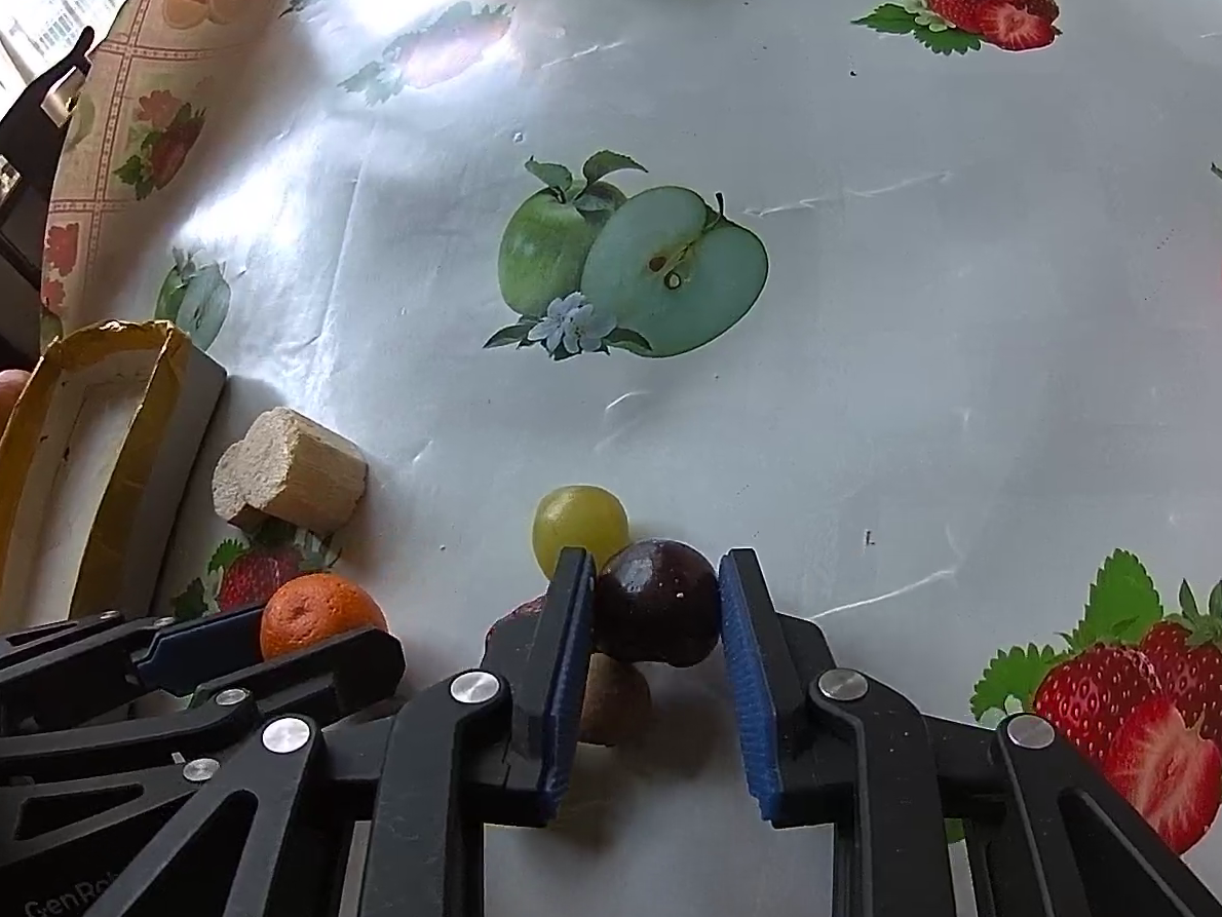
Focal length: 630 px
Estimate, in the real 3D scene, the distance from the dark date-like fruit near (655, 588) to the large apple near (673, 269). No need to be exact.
About 11 cm
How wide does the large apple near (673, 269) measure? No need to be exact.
About 5 cm
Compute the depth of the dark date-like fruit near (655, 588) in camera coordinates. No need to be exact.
About 12 cm
